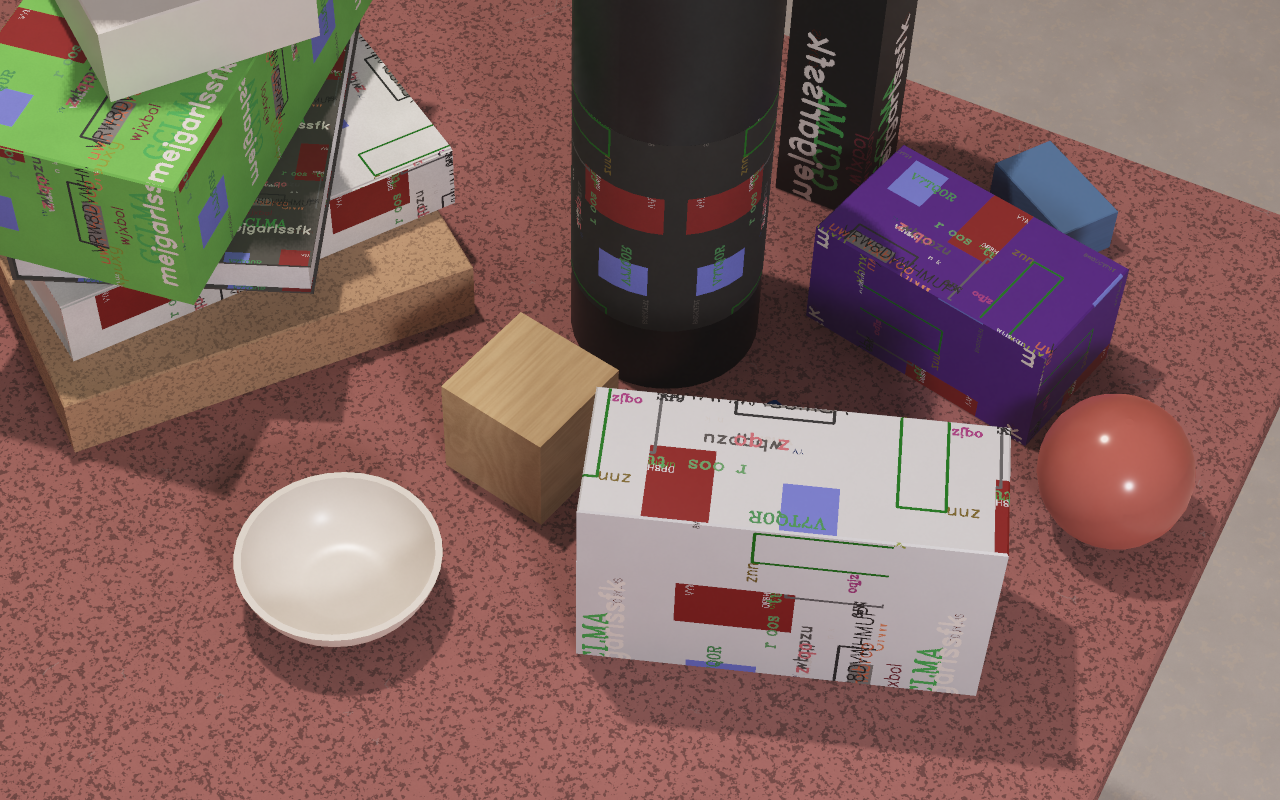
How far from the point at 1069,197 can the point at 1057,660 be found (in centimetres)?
25.1

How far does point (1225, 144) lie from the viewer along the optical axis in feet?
7.571

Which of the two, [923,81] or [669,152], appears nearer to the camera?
[669,152]

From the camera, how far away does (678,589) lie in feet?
3.222

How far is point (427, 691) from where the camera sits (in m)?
1.013

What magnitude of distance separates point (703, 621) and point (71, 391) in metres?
0.299

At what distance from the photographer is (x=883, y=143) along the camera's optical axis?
1179 millimetres

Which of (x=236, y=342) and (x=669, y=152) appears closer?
(x=669, y=152)

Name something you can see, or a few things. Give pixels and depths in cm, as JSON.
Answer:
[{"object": "ball", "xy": [1116, 471], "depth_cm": 102.0}]

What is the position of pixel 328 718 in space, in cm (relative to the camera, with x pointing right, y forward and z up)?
(-12.8, 100.3, -13.1)

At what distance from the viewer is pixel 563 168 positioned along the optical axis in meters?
1.210

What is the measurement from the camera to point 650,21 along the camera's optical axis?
952mm

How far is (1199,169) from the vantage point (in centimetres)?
228.5

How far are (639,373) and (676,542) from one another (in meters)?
0.172

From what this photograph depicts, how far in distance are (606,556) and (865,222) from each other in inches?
8.97

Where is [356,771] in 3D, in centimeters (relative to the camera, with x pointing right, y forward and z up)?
(-11.5, 98.8, -15.0)

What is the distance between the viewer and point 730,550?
0.958 metres

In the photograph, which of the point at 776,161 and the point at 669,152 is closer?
the point at 669,152
